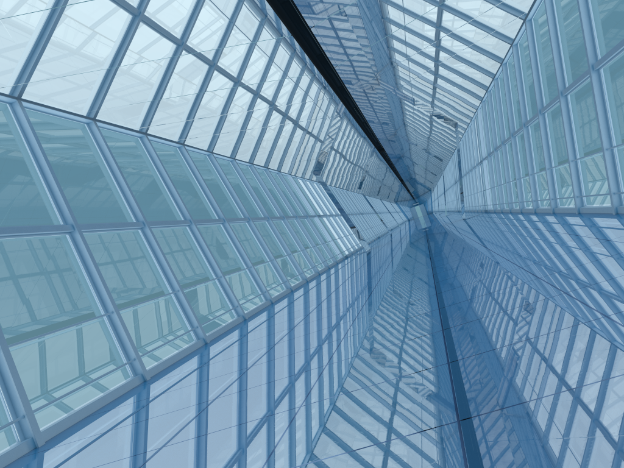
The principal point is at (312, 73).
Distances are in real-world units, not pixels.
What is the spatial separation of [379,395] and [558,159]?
2249 cm

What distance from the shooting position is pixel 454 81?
598 inches

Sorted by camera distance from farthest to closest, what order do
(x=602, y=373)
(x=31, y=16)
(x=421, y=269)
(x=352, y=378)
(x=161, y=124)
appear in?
(x=161, y=124)
(x=421, y=269)
(x=31, y=16)
(x=352, y=378)
(x=602, y=373)

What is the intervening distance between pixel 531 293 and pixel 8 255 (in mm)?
47077

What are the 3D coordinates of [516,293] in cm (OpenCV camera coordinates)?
(184, 198, 465)

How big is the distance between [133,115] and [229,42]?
4.25 metres

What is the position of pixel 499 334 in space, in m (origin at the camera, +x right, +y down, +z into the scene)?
(1.29, 1.79, 3.54)

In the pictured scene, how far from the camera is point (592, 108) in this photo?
25.2 metres

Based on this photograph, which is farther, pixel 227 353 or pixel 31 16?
pixel 227 353

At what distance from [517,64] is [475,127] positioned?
10498 mm

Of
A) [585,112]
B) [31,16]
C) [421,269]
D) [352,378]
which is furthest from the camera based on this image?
[585,112]

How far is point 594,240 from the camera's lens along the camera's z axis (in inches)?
241

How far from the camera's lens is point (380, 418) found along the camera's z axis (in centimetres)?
271

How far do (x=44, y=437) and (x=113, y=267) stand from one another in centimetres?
3438

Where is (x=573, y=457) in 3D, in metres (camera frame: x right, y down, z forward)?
(0.90, 1.32, 1.78)

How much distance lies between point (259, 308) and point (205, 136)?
4273mm

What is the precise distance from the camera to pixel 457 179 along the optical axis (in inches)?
1601

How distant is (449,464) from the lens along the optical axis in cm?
201

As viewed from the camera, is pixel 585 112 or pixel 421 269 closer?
pixel 421 269

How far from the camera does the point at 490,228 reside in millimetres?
13159

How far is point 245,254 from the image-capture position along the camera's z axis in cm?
1279

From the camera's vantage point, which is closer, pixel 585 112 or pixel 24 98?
pixel 24 98

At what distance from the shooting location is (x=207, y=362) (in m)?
6.51
